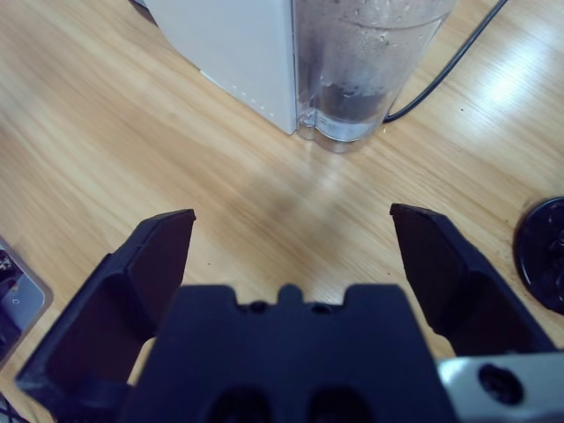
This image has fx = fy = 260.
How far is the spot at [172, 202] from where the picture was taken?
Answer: It's roughly 263 mm from the lens.
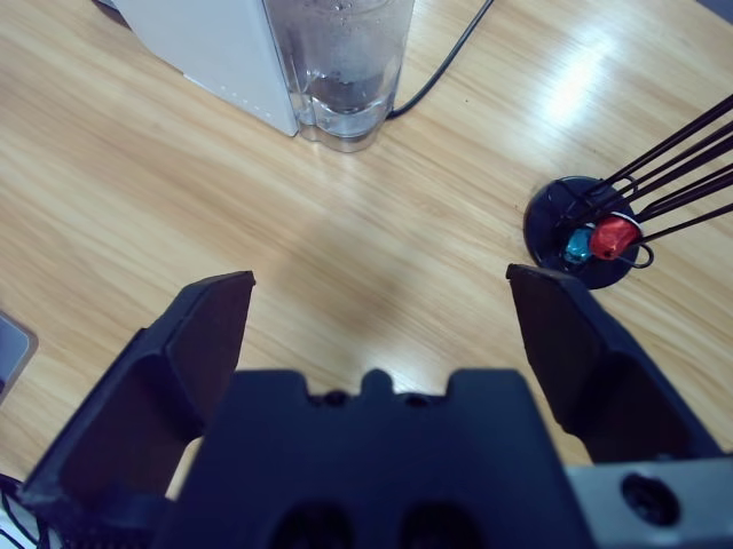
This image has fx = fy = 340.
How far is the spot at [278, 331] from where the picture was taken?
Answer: It's roughly 298 mm from the lens.
